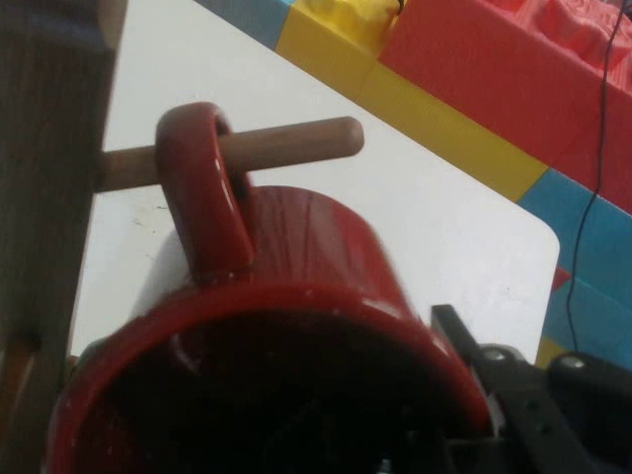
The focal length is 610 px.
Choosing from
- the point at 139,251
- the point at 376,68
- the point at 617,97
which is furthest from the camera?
the point at 376,68

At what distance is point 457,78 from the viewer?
886 millimetres

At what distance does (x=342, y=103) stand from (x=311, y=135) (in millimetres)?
526

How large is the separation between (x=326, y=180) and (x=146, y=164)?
0.440m

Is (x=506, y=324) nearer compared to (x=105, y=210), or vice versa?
(x=105, y=210)

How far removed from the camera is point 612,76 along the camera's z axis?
2.695 feet

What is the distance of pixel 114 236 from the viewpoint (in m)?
0.451

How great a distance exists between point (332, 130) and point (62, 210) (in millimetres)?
60

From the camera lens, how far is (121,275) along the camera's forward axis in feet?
1.425

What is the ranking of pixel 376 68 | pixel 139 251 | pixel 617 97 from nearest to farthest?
1. pixel 139 251
2. pixel 617 97
3. pixel 376 68

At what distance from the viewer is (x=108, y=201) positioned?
1.531ft

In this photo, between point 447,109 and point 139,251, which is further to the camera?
point 447,109

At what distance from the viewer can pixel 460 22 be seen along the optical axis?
83.3 cm

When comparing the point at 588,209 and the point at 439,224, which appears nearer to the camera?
the point at 439,224

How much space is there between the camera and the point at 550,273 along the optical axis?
60.9cm

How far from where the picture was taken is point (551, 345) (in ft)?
3.732

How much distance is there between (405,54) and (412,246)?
433 millimetres

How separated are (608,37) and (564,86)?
7.8 cm

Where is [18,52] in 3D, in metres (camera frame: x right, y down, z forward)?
(-0.048, -0.030, 0.099)

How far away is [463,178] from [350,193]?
0.477ft

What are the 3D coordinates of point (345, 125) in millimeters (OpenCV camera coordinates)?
(7, -24, 133)

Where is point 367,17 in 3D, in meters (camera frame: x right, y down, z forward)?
(0.076, -0.326, 0.912)

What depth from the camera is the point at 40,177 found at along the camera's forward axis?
122 mm
